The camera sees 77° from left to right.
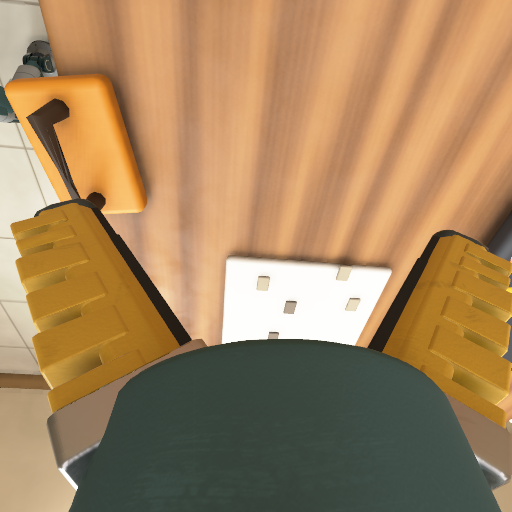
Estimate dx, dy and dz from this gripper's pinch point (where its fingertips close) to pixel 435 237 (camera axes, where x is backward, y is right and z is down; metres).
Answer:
(0.009, 0.058, -0.004)

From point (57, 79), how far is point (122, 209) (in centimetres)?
8.5

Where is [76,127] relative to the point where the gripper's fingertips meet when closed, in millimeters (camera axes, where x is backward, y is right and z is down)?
(-75, -113, -76)

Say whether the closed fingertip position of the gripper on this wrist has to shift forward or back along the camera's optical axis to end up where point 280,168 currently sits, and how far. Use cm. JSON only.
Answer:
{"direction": "forward", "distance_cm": 11.1}

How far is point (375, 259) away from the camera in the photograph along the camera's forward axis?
28.5 centimetres

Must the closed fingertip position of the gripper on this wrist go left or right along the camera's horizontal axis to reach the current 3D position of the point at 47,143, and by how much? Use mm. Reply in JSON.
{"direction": "left", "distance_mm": 118}

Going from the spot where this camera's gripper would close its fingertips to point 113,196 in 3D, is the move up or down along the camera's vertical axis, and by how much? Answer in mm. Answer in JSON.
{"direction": "up", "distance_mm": 39}

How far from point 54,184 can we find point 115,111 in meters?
0.070

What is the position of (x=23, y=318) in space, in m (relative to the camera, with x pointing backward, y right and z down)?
(-1.646, -1.203, 0.323)

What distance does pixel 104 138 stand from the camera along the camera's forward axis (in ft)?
0.649

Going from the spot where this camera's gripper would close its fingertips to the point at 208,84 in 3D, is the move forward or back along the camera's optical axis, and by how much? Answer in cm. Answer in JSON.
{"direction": "forward", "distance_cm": 7.6}

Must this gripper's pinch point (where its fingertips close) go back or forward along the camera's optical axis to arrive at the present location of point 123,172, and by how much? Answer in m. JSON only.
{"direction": "forward", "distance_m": 0.094}

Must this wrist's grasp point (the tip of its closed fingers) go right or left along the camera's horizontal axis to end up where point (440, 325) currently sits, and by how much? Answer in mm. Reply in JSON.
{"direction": "right", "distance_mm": 40}

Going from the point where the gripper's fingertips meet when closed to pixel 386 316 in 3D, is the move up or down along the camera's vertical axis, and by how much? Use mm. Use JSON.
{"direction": "down", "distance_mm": 18}

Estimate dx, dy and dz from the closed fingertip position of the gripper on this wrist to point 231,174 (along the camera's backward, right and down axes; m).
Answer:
(-0.114, -0.022, -0.057)

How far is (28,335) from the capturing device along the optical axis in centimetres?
173.8

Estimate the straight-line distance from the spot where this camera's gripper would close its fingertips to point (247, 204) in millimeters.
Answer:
136

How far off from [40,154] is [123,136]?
2.17 inches

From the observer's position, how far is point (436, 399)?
0.048 meters

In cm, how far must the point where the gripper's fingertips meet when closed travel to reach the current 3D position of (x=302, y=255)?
16.8
